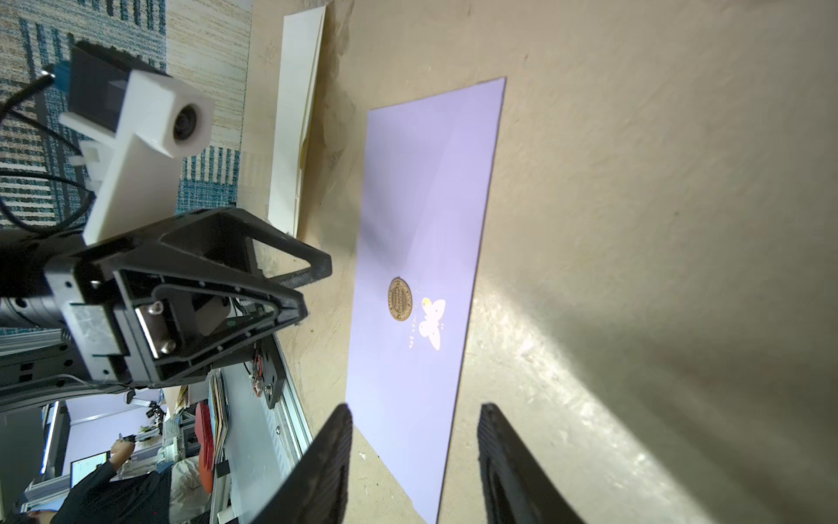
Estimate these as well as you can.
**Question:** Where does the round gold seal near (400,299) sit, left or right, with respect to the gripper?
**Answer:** The round gold seal near (400,299)? left.

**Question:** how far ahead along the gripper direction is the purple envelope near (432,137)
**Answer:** It's 10.8 centimeters.

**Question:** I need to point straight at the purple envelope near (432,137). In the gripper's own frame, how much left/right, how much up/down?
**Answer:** Shift 0.9 centimeters right and 7.2 centimeters up.

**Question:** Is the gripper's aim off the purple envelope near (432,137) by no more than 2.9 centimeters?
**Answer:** nope

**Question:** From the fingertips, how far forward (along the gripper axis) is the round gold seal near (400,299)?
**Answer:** Roughly 9.3 centimeters ahead of the tips.

